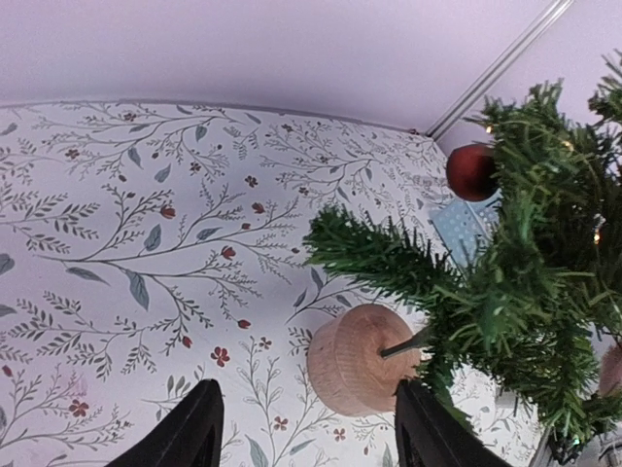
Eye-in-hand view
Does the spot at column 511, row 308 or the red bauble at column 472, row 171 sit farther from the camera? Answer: The red bauble at column 472, row 171.
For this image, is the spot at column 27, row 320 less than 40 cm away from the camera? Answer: Yep.
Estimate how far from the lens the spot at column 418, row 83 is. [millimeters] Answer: About 649 mm.
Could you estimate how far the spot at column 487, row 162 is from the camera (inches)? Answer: About 9.0 in.
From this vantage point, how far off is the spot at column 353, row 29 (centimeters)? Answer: About 45.4 cm.
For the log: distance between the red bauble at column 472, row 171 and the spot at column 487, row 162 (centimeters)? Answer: About 1.4 cm.
